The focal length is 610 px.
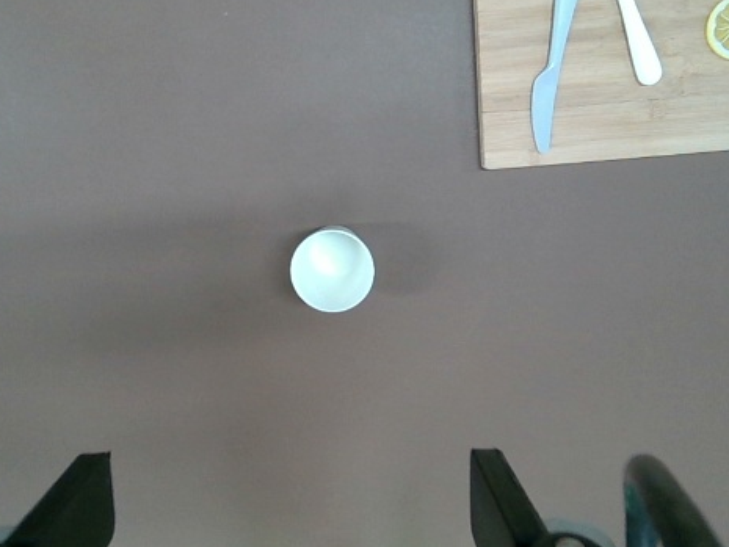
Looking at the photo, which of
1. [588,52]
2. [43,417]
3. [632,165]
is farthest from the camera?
[43,417]

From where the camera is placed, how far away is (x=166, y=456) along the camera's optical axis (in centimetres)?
68.5

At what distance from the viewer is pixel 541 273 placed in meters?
0.639

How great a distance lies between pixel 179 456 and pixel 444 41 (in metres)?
0.529

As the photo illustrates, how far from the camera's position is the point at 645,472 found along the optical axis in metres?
0.121

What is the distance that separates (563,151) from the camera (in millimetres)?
596

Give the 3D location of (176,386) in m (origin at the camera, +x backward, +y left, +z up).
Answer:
(-0.664, 0.207, -0.124)

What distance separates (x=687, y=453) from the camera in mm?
694

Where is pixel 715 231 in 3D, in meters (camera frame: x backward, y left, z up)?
(-0.631, -0.356, 0.044)

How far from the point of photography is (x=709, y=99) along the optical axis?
588 millimetres

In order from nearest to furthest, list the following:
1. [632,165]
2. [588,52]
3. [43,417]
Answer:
[588,52] → [632,165] → [43,417]

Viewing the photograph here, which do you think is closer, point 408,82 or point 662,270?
point 408,82

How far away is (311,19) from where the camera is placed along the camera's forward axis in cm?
57.1

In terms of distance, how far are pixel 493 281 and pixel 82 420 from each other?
47.8cm

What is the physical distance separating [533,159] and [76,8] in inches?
18.58

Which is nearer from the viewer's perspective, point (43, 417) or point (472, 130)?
point (472, 130)

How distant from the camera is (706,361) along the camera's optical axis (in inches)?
26.25

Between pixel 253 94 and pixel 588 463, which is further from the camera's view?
pixel 588 463

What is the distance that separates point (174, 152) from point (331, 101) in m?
0.167

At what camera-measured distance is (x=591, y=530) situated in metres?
0.716

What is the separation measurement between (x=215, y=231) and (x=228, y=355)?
13.6cm

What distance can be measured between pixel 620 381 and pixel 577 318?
8.7 centimetres

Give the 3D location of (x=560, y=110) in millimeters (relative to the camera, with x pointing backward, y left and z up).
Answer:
(-586, -188, 158)
